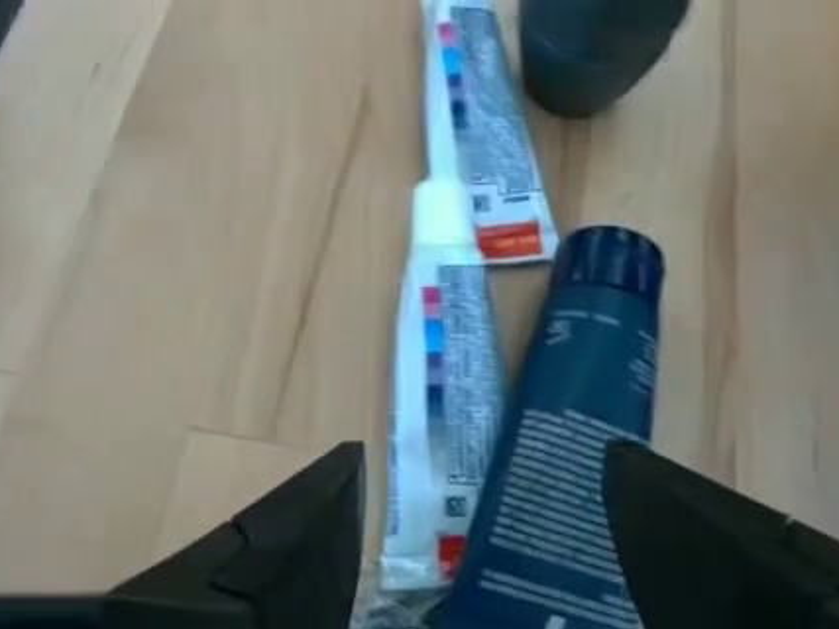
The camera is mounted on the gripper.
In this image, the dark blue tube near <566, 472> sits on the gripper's right.
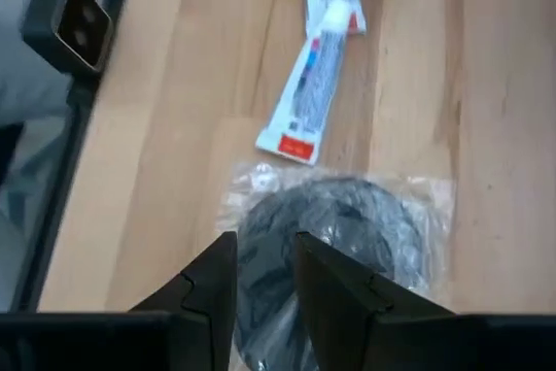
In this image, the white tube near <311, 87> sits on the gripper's right.
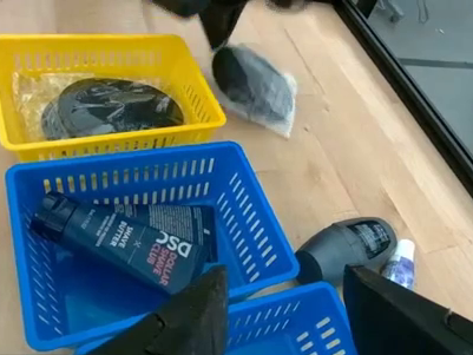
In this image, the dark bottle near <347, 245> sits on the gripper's right.
